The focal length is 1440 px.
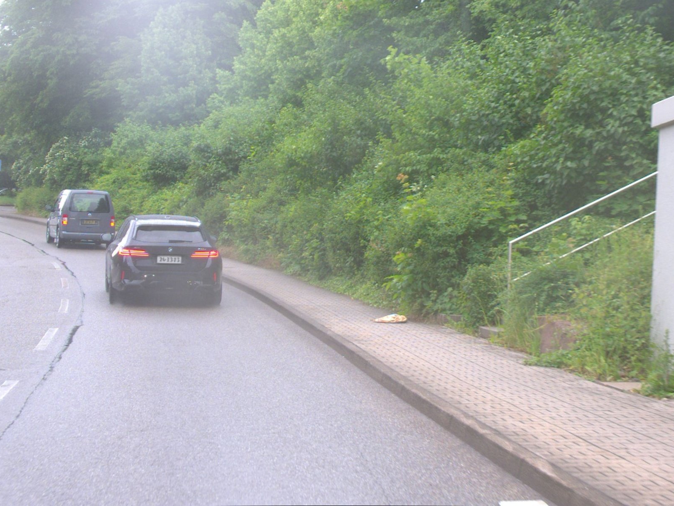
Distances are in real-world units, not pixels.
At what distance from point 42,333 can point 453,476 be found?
408 inches

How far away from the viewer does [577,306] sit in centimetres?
1603

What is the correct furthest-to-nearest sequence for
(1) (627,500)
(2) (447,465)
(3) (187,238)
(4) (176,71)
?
(4) (176,71) → (3) (187,238) → (2) (447,465) → (1) (627,500)

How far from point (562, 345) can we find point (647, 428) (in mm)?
5416

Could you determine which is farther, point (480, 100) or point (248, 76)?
point (248, 76)

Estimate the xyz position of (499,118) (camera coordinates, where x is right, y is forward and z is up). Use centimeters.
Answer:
(264, 2347, 216)

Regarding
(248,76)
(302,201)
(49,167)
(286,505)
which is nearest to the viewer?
(286,505)

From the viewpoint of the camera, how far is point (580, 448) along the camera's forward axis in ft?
29.7

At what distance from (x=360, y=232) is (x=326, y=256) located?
316 centimetres

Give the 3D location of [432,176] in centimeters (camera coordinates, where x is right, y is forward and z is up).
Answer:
(164, 2478, 130)

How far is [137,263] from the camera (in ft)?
76.0

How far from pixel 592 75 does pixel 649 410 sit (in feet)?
32.0

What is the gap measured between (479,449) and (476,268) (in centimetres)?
1080

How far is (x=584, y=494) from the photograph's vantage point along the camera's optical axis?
24.8ft

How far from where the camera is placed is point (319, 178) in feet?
109

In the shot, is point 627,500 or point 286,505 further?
point 286,505

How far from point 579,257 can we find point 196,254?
8.69m

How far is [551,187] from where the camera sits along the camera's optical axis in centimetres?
2072

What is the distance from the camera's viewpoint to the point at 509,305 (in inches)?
653

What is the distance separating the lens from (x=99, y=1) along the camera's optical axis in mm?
74928

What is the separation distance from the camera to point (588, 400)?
38.2 feet

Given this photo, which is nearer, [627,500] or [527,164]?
[627,500]

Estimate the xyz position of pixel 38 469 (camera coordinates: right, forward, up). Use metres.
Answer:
(-1.86, 8.99, -1.34)
